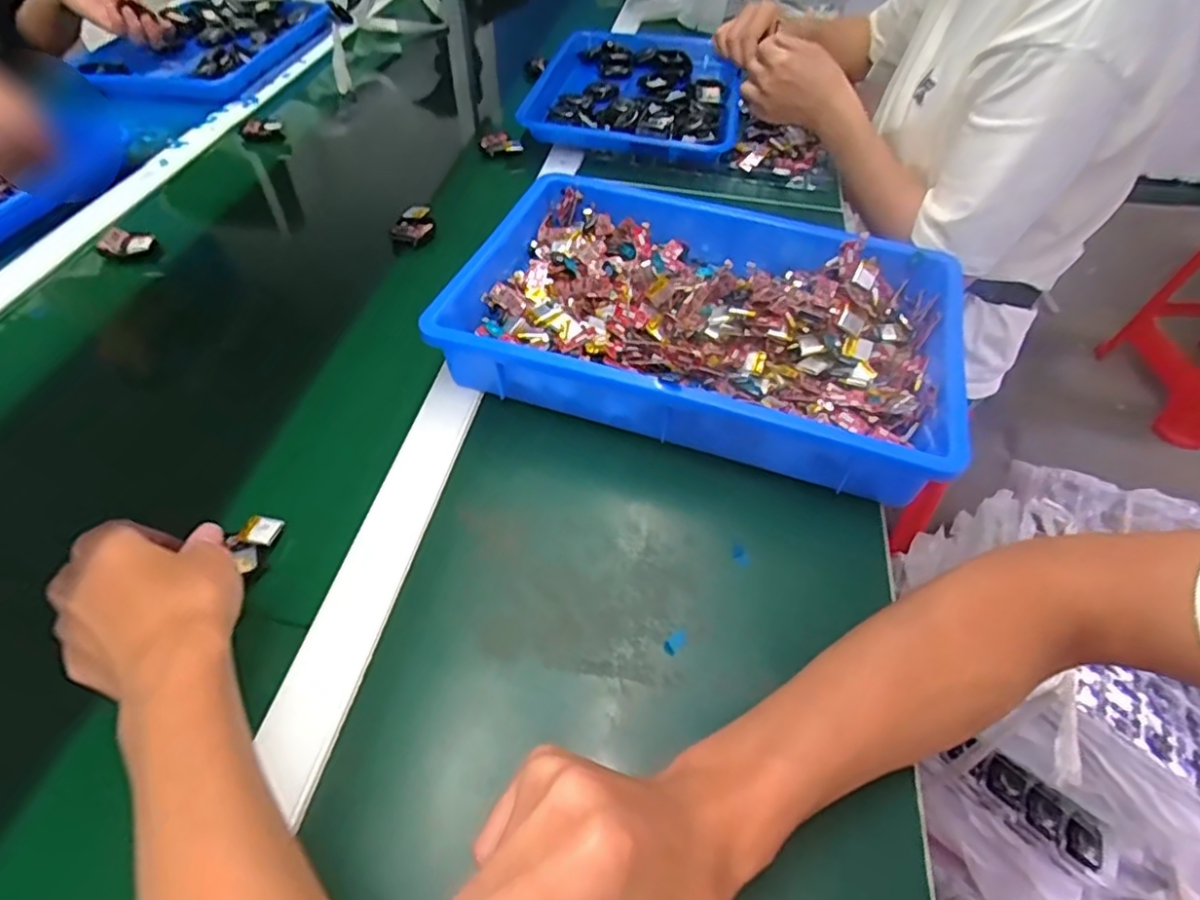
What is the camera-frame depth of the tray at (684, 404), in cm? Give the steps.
Edge pixels: (426, 307), (969, 458)
Real size parallel to the image plane: about 45.4 cm
Size in the image = sqrt((969 - 426)^2 + (458 - 307)^2) = 564 px
Focal length: about 630 px
Distance = focal length * real size / size in the image = 630 * 45.4 / 564 = 50.7 cm
